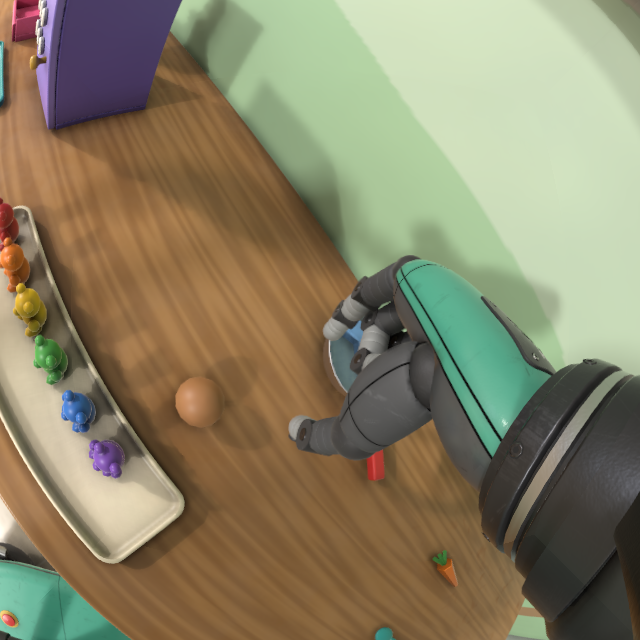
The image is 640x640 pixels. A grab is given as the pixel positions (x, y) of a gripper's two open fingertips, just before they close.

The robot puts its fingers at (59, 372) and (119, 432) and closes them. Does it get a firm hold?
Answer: No

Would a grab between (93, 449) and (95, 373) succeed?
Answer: No

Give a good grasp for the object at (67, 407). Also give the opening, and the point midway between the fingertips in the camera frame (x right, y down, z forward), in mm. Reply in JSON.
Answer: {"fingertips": [[71, 438], [91, 382]], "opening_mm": 44, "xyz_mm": [-168, 64, 173]}

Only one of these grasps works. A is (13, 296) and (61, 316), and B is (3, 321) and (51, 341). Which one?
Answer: A

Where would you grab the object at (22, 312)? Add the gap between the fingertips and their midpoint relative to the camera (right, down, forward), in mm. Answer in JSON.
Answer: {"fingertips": [[11, 310], [55, 322]], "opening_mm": 42, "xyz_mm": [-213, -3, 168]}

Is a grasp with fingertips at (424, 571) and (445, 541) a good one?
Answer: Yes

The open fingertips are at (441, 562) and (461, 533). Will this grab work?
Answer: No

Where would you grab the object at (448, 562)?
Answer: [[431, 586], [454, 557]]

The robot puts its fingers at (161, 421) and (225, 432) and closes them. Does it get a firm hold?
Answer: No

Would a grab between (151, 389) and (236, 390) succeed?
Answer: Yes

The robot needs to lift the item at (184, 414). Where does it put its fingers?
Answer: [[180, 369], [211, 438]]

